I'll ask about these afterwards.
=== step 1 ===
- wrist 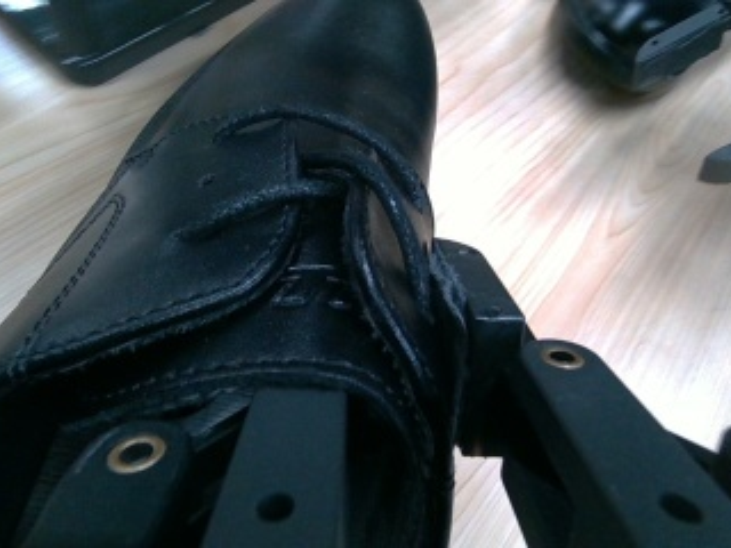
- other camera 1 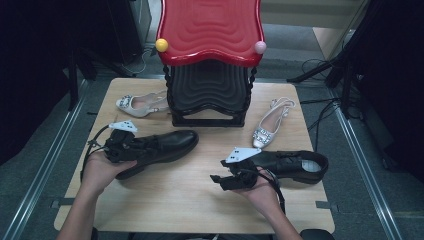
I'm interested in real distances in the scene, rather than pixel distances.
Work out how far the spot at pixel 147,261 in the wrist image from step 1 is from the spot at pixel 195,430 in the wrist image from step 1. ~0.028 m
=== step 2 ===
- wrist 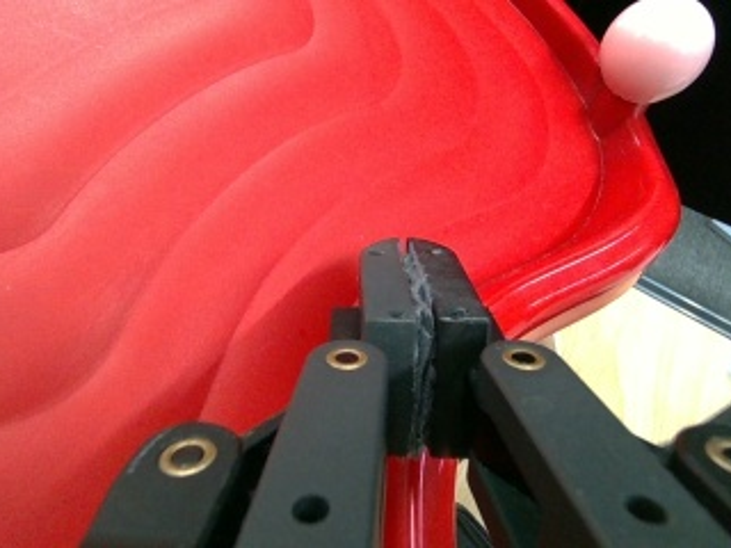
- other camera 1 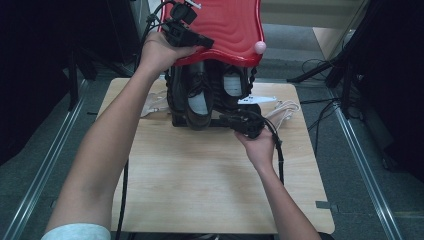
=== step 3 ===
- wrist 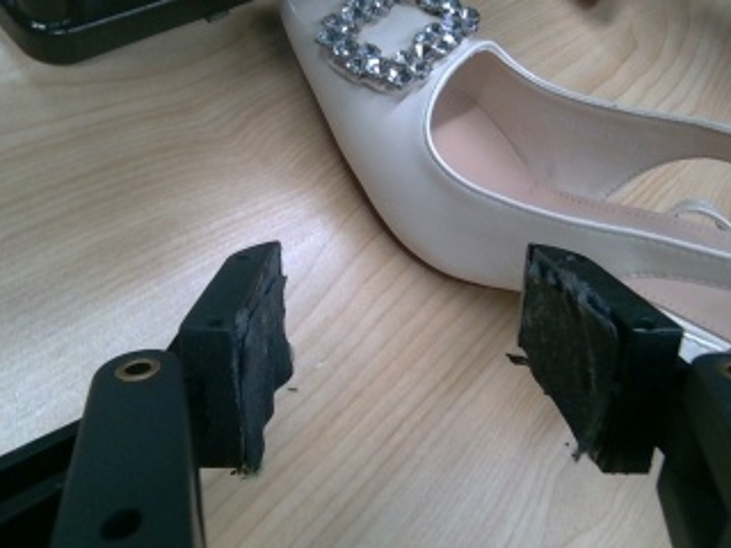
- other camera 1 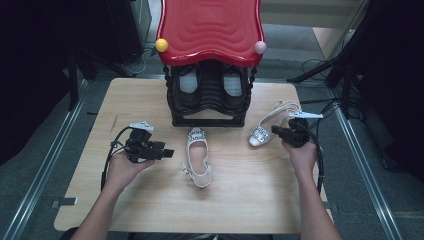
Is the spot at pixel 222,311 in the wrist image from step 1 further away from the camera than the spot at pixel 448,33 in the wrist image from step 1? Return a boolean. false
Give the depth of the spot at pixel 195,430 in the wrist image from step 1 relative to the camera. It's about 0.063 m away.
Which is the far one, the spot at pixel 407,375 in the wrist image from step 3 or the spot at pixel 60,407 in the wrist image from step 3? The spot at pixel 407,375 in the wrist image from step 3 is deeper.
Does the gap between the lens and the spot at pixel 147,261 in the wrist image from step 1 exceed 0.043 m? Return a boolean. true
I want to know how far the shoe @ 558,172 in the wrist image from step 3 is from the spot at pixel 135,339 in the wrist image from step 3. It's about 0.164 m.
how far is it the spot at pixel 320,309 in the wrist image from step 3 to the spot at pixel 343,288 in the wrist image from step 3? approx 0.011 m
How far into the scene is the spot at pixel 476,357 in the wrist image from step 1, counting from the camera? I'd say 0.078 m.
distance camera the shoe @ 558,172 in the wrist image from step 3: Roughly 0.197 m from the viewpoint.
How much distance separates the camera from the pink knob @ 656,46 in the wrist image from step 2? Looks like 0.145 m.
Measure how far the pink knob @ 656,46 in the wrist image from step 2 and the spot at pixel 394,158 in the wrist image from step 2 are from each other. roughly 0.082 m
